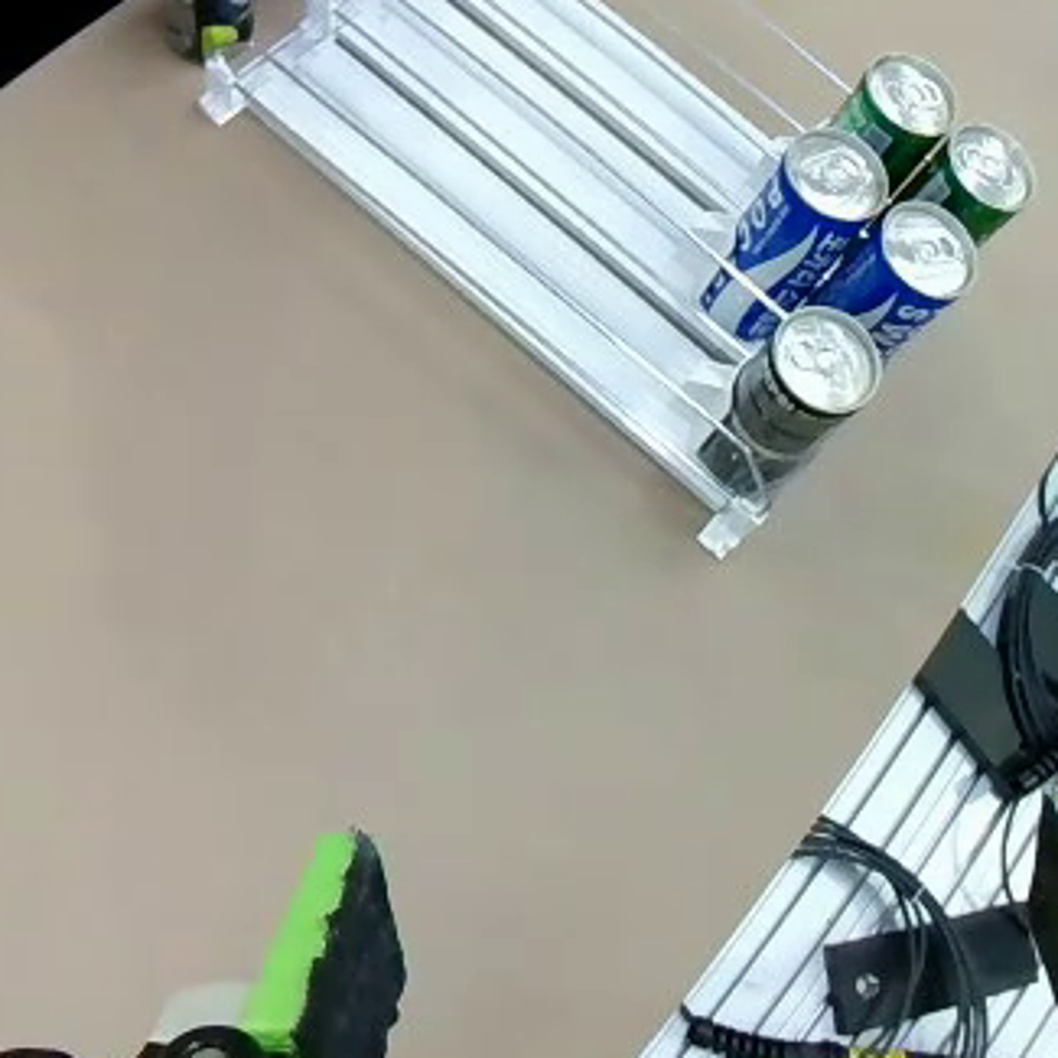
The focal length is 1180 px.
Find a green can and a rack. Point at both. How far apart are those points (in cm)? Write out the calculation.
Green can: at (900, 112), depth ≈ 55.5 cm
Rack: at (568, 161), depth ≈ 65.5 cm
Difference across the image ≈ 16.9 cm
Depth difference = 65.5 - 55.5 = 10.0 cm
Total distance = √(difference across the image² + depth difference²) = √(16.9² + 10.0²) = 19.6 cm
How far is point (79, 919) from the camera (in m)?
0.468
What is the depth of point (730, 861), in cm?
56.0
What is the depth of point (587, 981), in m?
0.523
